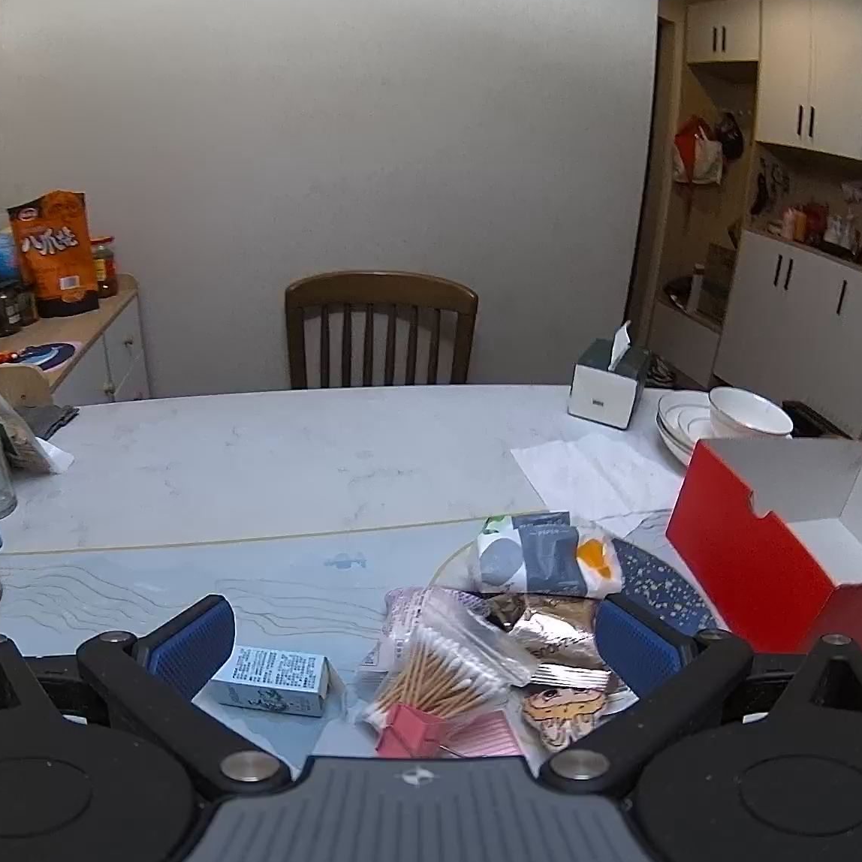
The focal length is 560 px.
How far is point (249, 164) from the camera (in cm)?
108.6
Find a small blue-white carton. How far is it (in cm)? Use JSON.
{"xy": [276, 681], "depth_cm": 32.0}
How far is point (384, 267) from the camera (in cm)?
129.1
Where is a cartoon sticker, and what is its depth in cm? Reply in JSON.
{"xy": [562, 713], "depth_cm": 30.9}
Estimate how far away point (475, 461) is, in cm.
61.5
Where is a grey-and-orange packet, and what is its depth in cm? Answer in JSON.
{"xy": [547, 559], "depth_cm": 39.0}
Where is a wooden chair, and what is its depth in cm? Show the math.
Location: (381, 290)
Edges: (285, 331), (475, 325)
Apparent span = sqrt((475 - 285)**2 + (331 - 325)**2) = 190 px
True span ~ 44.7 cm
Depth = focal length * true span / apparent span = 560 * 44.7 / 190 = 131.7 cm
